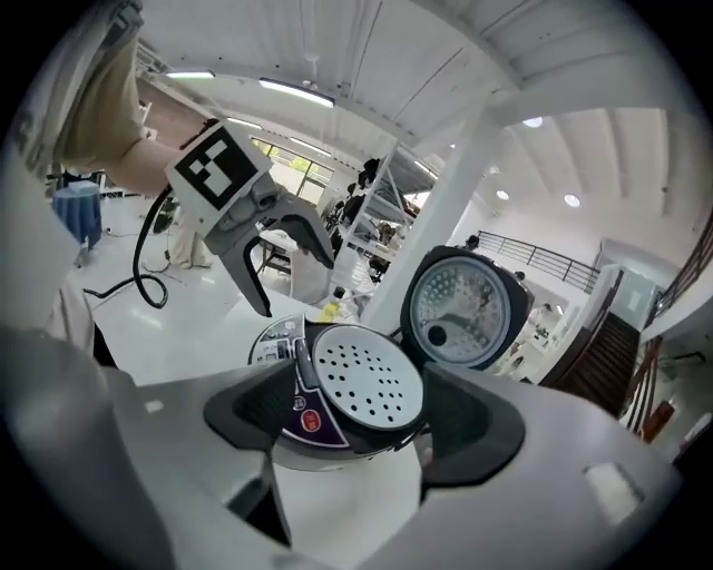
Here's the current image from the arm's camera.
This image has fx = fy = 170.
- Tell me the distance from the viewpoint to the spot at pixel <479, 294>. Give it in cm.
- Around 28.6 centimetres.
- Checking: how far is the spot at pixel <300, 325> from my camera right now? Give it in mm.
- Around 262 millimetres.
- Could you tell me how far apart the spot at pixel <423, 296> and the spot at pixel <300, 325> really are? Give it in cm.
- Somewhere around 29.2 centimetres.
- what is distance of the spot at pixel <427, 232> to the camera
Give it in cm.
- It's about 117.2 centimetres away.
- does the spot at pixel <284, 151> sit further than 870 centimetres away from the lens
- no
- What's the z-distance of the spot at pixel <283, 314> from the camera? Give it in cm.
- Looks like 57.0 centimetres.
